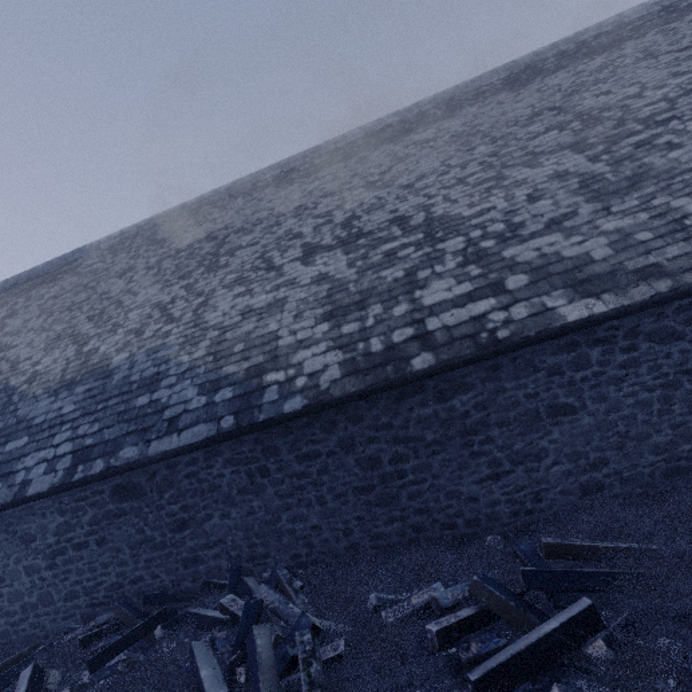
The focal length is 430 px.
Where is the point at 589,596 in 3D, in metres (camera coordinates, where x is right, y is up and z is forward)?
(2.57, -2.64, 4.58)

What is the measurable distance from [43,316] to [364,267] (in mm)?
9316

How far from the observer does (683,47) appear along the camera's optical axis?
943 cm

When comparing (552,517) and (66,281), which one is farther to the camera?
(66,281)

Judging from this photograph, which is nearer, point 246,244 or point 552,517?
point 552,517

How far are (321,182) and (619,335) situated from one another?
812 centimetres

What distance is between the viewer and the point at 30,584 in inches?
303

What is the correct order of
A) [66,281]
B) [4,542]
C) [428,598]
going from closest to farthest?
[428,598]
[4,542]
[66,281]

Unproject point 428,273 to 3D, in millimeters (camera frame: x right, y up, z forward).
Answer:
(1412, 1244, 7360)

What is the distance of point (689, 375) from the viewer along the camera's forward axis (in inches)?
229

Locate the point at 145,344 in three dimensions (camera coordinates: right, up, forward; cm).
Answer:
(-425, 4, 897)

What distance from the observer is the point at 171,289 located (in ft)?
33.1

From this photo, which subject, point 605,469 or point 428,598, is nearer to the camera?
point 428,598

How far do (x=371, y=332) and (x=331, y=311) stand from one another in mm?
1028

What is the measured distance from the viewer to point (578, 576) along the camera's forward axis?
15.1 ft

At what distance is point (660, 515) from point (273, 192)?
10963 mm

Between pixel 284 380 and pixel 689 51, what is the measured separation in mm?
10989

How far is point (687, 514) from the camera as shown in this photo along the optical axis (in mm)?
5214

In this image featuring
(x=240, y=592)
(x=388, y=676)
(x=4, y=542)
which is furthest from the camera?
(x=4, y=542)

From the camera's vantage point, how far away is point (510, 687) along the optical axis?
153 inches

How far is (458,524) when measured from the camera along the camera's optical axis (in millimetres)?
6464

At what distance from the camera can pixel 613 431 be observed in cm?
603

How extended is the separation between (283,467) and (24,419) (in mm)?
6027
